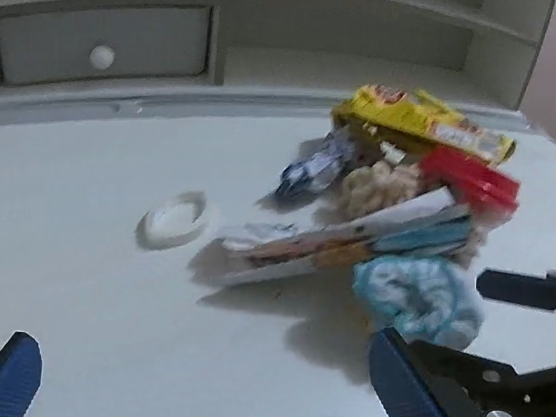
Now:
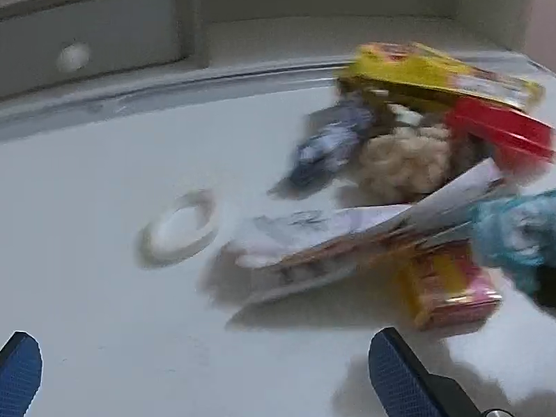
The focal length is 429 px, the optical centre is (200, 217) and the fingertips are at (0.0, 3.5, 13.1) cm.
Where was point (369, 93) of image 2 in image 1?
[361, 129]
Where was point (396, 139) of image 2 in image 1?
[373, 173]
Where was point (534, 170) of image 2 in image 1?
[496, 218]
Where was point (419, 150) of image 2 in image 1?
[389, 184]
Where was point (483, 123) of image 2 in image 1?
[454, 169]
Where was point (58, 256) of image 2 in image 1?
[66, 231]
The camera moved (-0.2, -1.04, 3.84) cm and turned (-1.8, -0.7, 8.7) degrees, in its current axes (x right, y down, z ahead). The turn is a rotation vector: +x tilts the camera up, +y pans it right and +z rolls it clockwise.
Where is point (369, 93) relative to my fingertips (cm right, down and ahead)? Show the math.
Same point in image 1: (361, 129)
Lens distortion: too large to triangulate
Depth ≈ 28.3 cm
Right of the camera ≈ 12.2 cm
Down from the camera ≈ -8.9 cm
From the fingertips = (right, down, depth) − fingertips = (12.2, -8.9, 28.3) − (0.0, 3.5, 13.1) = (12.2, -12.4, 15.2) cm
Between the fingers? no
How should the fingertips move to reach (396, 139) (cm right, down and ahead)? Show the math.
Same point in image 1: (373, 173)
Lens distortion: too large to triangulate
Depth ≈ 23.2 cm
Right of the camera ≈ 11.6 cm
Down from the camera ≈ -4.6 cm
From the fingertips = (right, down, depth) − fingertips = (11.6, -4.6, 23.2) − (0.0, 3.5, 13.1) = (11.6, -8.1, 10.1) cm
Between the fingers? no
